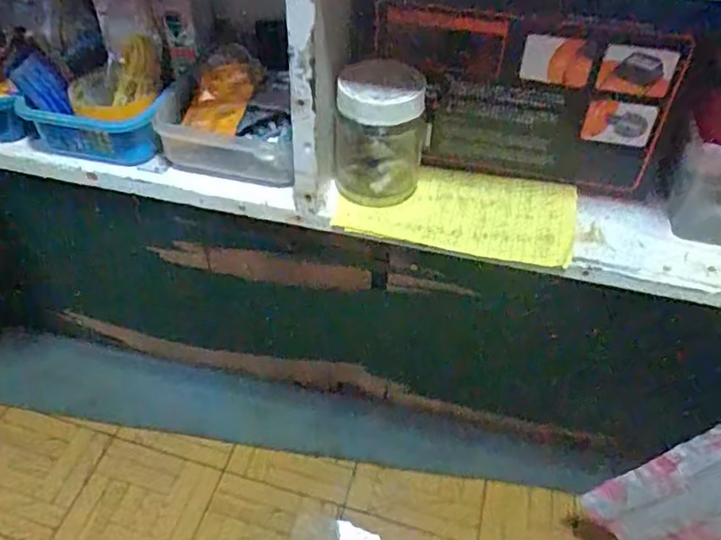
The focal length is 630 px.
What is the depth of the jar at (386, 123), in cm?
53.2
